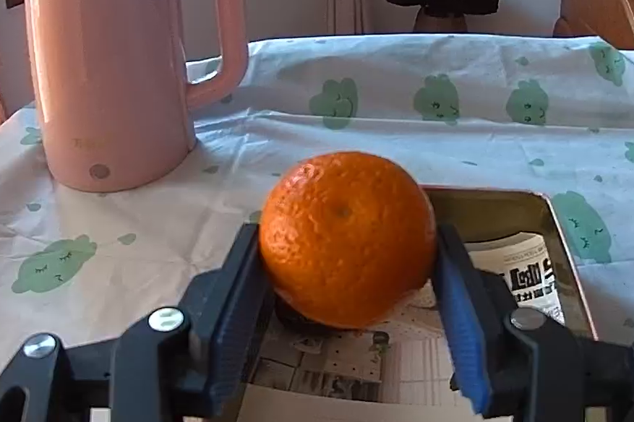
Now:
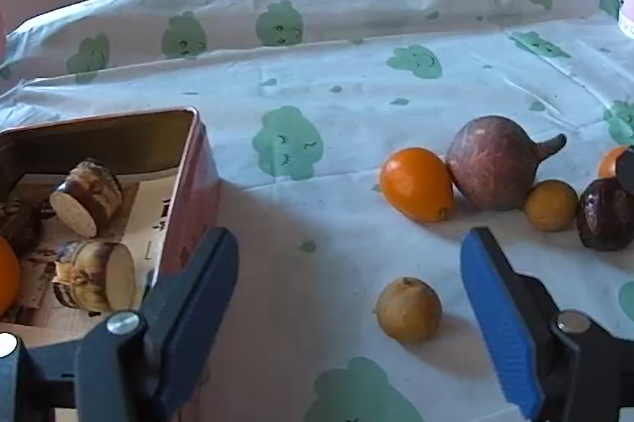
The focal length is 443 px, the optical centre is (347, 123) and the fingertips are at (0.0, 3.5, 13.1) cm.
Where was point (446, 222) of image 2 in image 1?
out of view
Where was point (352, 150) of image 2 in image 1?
[632, 239]
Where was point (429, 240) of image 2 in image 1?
out of view
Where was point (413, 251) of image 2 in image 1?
out of view
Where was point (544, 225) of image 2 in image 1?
out of view
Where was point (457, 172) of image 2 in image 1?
out of view
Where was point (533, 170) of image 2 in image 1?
out of view
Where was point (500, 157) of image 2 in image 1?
out of view
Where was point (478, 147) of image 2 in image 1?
out of view
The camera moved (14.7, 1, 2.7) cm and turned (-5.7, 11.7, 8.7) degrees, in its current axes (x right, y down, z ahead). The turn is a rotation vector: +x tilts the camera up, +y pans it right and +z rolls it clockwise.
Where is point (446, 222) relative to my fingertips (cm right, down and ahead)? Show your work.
Same point in image 1: out of view, so can't triangulate
Depth ≈ 21.2 cm
Right of the camera ≈ 4.9 cm
Down from the camera ≈ 5.0 cm
From the fingertips = (right, down, depth) - fingertips = (4.9, 5.0, 21.2) - (0.0, 3.5, 13.1) = (4.9, 1.5, 8.1) cm
Is that point where the fingertips would close? no
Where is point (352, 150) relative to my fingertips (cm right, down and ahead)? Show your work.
Same point in image 1: (632, 239)
Lens distortion: too large to triangulate
Depth ≈ 26.6 cm
Right of the camera = (x - centre x) × depth / focal length = (352 - 347) × 26.6 / 443 = 0.3 cm
Down from the camera = (y - centre y) × depth / focal length = (150 - 123) × 26.6 / 443 = 1.6 cm
From the fingertips = (right, down, depth) - fingertips = (0.3, 1.6, 26.6) - (0.0, 3.5, 13.1) = (0.3, -1.9, 13.5) cm
Is that point where the fingertips would close? no
